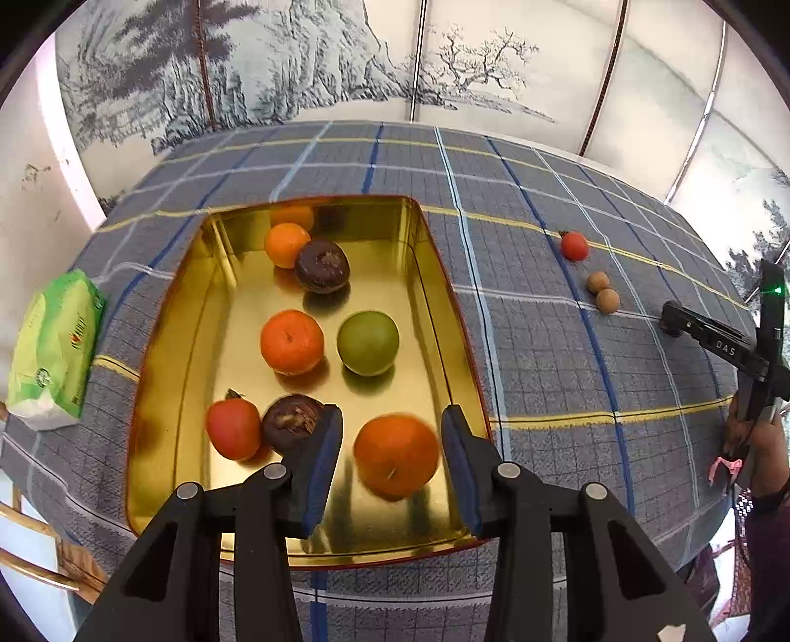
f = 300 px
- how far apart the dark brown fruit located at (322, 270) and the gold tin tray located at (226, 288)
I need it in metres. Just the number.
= 0.089
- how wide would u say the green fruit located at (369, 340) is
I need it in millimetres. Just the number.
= 35
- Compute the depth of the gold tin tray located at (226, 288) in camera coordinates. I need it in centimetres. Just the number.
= 22.0
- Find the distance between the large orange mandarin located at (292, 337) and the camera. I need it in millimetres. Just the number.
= 165
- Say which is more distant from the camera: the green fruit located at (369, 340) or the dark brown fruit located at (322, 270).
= dark brown fruit
